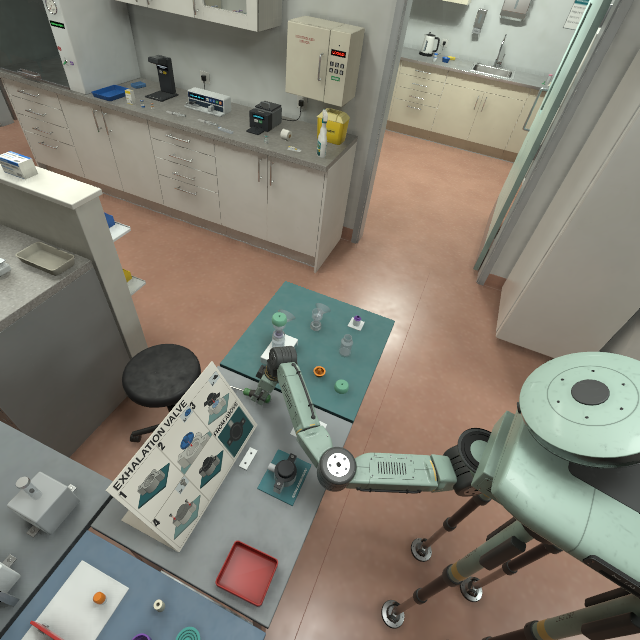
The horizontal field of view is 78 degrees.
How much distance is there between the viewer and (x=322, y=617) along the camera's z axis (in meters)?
1.63

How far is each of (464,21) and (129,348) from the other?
5566 millimetres

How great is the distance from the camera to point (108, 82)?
120.85 inches

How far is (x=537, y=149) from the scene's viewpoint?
2.67 metres

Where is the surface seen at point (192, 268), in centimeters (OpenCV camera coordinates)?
(-100.2, -40.5, 308.1)

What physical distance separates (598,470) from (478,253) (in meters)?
3.02

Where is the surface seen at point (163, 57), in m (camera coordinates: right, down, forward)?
(-1.169, -1.961, 2.930)

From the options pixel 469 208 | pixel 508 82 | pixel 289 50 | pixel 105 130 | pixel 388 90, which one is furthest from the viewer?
pixel 508 82

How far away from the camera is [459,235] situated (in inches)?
150.73

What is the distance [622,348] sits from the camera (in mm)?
2435

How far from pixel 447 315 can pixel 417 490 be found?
7.095 ft

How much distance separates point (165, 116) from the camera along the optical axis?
2817mm

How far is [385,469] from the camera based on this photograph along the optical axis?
1003 millimetres

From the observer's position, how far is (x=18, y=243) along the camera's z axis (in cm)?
169.1

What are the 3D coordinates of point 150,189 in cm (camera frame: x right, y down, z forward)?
(-143.8, -110.7, 332.8)

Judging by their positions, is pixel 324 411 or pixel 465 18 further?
pixel 465 18

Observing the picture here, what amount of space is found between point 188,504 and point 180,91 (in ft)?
10.77

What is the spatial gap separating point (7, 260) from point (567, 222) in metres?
2.73

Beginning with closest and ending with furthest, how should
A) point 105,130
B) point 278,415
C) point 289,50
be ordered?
point 278,415, point 289,50, point 105,130

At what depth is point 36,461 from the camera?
1177 millimetres

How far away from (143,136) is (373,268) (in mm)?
2070

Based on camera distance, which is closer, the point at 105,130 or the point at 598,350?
the point at 598,350

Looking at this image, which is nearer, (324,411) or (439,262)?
(324,411)
